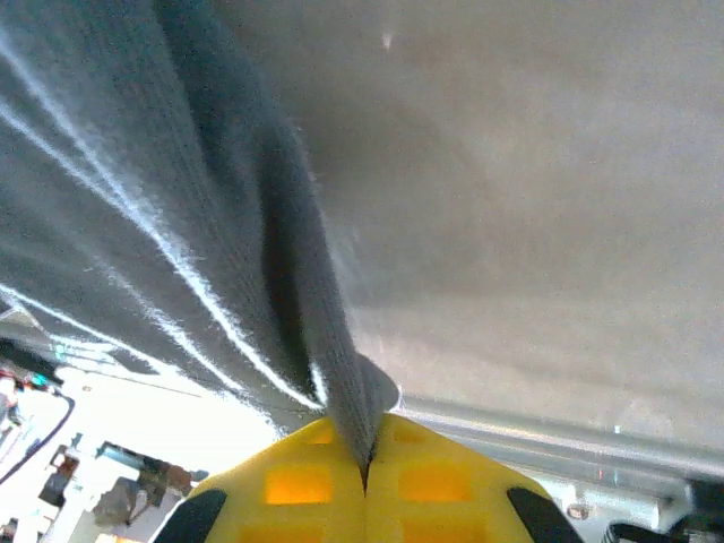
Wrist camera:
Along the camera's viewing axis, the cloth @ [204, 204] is 2.8 inches out.
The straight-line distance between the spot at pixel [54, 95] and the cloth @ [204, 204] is 0.9 inches.
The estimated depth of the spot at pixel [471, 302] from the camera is 3.9 inches.
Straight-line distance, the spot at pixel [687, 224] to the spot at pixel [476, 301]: 1.6 inches.
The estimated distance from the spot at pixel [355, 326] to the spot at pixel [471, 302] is 1.5 inches.
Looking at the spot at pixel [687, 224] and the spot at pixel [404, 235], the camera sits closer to the spot at pixel [687, 224].
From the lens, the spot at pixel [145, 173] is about 2.6 inches away.
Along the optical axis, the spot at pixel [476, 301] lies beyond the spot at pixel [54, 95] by 1.5 inches.
